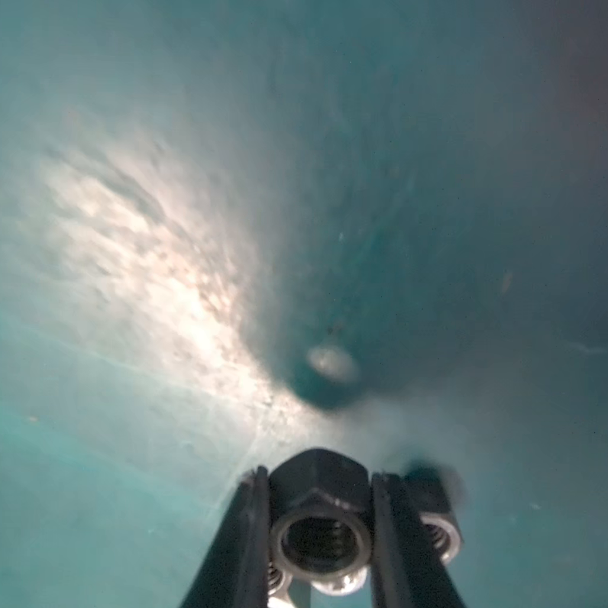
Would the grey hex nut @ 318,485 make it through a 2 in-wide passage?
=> Yes
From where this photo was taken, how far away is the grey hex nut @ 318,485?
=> In camera coordinates, the grey hex nut @ 318,485 has a depth of 8.1 cm.
